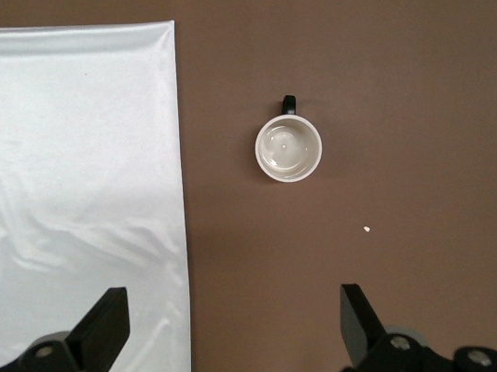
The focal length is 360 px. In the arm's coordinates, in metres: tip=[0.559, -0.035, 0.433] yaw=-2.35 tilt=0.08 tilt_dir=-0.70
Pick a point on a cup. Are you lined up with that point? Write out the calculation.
Cup: at (289, 142)
Going straight down, the gripper lands at: (252, 187)
Gap right in the picture ≈ 0.061 m
Gap up in the picture ≈ 0.073 m
Picture right, in the arm's axes = (cos(yaw), sin(yaw)) = (cos(-2.35), sin(-2.35)) = (-0.703, -0.711)
Picture up, in the arm's axes = (-sin(yaw), cos(yaw)) = (0.711, -0.703)
Move = gap right × picture right + gap up × picture up = 0.061 × (-0.703, -0.711) + 0.073 × (0.711, -0.703) = (0.009, -0.095) m
New position = tip + move = (0.559, -0.035) + (0.009, -0.095) = (0.568, -0.130) m
Distance to move = √(0.009² + (-0.095)²) = 0.095 m
Lined up (within 0.02 m)? 0.095 ≥ 0.02, so no
